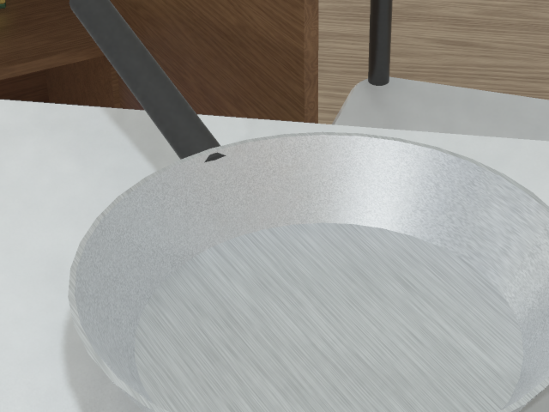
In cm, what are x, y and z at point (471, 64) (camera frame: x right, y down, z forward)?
(40.9, -29.3, 266.8)

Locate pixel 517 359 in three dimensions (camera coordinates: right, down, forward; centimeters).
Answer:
(11.4, 7.2, 60.1)

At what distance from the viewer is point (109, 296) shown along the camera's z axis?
0.613 meters

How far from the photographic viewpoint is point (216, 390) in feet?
1.924

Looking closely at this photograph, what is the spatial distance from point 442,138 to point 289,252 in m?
0.151

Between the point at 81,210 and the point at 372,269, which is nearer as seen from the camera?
the point at 372,269

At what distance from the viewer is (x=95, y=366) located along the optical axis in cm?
60.7

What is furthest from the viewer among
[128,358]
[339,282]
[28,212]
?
[28,212]

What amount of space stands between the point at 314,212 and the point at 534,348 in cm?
15.4

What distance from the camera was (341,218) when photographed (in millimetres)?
693

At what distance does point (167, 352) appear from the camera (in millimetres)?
609

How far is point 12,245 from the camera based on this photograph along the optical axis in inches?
27.09

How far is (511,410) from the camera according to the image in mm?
515

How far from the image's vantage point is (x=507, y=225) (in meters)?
0.648

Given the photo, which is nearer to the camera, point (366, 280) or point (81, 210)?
point (366, 280)

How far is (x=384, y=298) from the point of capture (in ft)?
2.100

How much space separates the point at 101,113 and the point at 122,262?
0.193 m

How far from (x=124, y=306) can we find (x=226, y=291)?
0.055 meters

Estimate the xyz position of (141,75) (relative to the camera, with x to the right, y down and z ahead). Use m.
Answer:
(-0.075, -0.074, 0.724)

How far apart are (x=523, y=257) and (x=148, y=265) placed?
0.614ft

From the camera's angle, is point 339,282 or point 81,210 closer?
point 339,282

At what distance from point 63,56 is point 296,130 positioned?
2.493 feet

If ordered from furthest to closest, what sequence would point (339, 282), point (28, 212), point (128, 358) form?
point (28, 212), point (339, 282), point (128, 358)
